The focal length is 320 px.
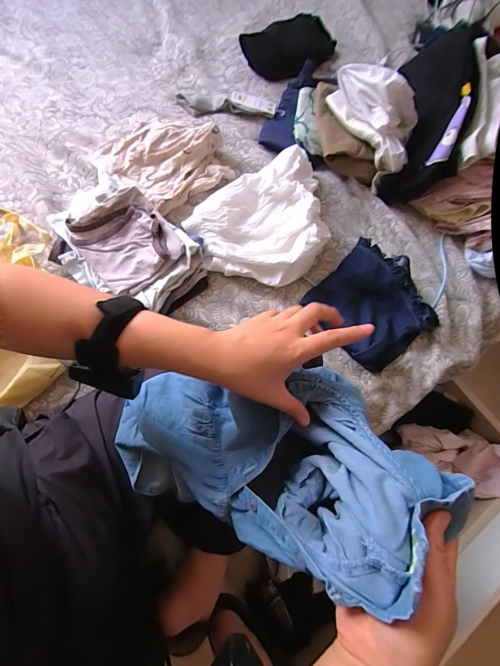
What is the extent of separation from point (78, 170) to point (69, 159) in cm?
3.7

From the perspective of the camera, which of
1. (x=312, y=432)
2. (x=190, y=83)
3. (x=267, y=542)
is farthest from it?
(x=190, y=83)

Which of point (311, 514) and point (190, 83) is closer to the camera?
point (311, 514)

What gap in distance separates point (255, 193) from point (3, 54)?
0.778 metres

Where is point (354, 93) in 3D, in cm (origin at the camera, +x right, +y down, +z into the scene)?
(20.5, -47.0, 63.2)

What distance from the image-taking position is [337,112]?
2.250 feet

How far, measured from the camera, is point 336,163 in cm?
67.6

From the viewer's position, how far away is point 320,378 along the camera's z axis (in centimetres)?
34.7

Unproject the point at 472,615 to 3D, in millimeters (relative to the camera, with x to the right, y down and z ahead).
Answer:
(381, 484, 550)

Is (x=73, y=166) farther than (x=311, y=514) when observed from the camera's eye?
Yes

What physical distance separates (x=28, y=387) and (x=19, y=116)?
65.1cm

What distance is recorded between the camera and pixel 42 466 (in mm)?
361

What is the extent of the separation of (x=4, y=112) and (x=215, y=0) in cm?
66.5

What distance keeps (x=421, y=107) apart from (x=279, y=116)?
0.309 meters

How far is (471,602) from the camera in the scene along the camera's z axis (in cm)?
56.7

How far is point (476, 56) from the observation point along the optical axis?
0.561 meters

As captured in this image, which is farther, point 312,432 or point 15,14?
point 15,14

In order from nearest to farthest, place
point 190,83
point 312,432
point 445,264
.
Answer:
point 312,432
point 445,264
point 190,83

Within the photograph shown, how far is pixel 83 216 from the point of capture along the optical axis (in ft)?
1.896

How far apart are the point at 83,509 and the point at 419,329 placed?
0.573 m

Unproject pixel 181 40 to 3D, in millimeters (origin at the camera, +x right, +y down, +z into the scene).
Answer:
(-179, -763, 838)

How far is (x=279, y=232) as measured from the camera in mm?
615

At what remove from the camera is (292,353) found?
31.1 cm
